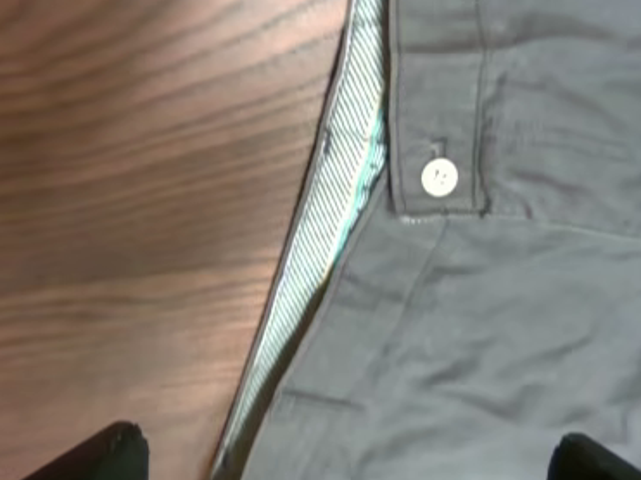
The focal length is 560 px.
> Where does the pale button sit, left or right, with respect to the gripper?
right
> How far should the end effector advance along its axis to be level with the pale button?
~166 millimeters
